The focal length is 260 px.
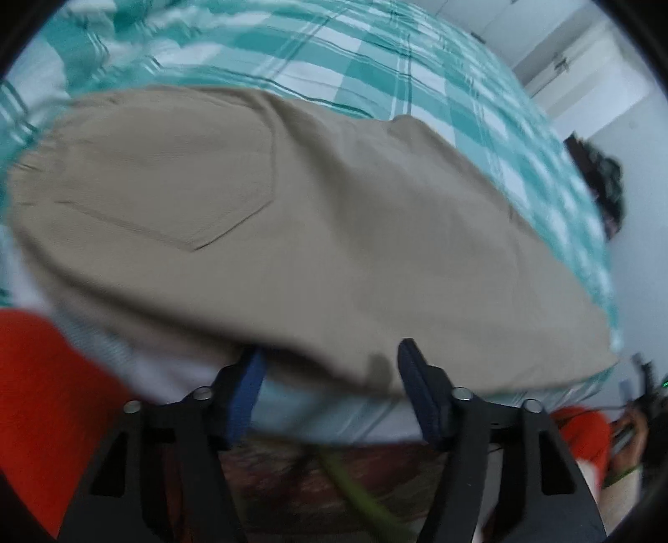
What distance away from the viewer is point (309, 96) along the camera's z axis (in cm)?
22.5

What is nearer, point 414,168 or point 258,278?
point 258,278

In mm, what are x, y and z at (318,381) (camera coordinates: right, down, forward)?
(-7, 57, 134)

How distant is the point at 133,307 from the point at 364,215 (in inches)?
6.24

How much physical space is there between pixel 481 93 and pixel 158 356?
701 mm

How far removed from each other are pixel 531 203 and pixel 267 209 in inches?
16.44

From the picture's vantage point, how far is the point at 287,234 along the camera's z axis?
150mm

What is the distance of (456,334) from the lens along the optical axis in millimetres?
163

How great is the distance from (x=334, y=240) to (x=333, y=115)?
0.131 m

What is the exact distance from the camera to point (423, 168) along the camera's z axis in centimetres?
23.0

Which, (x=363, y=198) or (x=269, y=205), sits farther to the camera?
(x=363, y=198)

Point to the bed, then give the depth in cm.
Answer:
[334, 54], 26.9 cm

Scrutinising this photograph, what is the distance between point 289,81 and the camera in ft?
0.739

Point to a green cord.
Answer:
(355,493)

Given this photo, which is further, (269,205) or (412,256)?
(412,256)

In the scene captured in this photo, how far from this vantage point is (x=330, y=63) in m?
0.260

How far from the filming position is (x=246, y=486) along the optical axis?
1.438 feet

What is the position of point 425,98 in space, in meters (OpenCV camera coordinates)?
(0.142, -0.267, 0.300)

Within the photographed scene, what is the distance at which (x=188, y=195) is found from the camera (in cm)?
13.0
